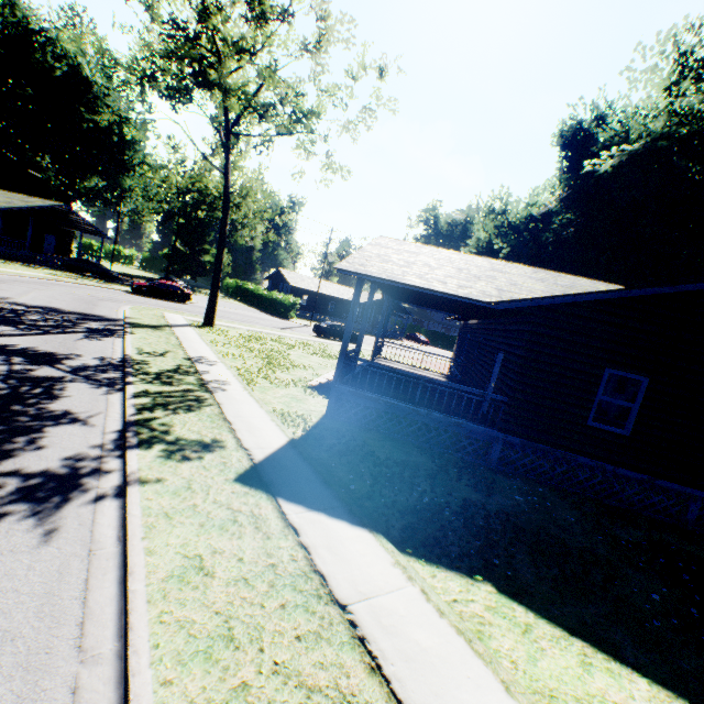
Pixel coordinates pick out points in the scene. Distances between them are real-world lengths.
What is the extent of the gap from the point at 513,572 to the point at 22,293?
2508cm

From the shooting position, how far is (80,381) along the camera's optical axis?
9086 mm

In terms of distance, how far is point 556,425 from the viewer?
963 centimetres

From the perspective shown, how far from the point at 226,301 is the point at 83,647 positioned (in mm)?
48850

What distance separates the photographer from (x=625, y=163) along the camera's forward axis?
17891 mm

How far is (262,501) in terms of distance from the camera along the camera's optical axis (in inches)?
226

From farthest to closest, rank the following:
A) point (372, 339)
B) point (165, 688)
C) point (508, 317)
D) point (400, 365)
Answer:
point (372, 339), point (400, 365), point (508, 317), point (165, 688)

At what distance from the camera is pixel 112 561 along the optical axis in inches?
161

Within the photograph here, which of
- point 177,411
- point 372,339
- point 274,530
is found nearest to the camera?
point 274,530

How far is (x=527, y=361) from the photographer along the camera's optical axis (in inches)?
380

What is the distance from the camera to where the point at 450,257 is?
13.4 metres

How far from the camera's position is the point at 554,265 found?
22094mm

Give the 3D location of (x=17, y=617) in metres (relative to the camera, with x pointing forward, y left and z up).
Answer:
(3.27, 3.11, -2.46)

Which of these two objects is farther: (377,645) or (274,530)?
(274,530)

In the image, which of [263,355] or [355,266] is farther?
[263,355]

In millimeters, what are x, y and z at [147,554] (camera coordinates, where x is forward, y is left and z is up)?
(4164, 2414, -2401)

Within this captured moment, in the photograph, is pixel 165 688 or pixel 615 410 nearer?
pixel 165 688

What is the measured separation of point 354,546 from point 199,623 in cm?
232

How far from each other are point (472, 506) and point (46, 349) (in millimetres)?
12910

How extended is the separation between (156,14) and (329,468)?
23.8 meters

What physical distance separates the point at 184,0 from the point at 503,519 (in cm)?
2311

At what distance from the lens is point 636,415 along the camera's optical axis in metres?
9.20

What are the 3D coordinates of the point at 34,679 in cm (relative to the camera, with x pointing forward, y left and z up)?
(285, 257, -265)
